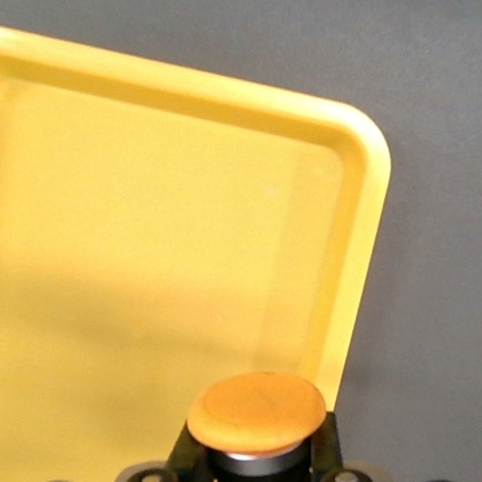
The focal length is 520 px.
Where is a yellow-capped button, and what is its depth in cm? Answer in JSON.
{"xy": [256, 414], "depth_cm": 14.3}
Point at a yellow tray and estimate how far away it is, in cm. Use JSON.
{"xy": [137, 230], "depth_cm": 32.6}
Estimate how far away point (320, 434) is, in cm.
14.3
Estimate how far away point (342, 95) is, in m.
0.315
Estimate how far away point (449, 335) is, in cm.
33.9
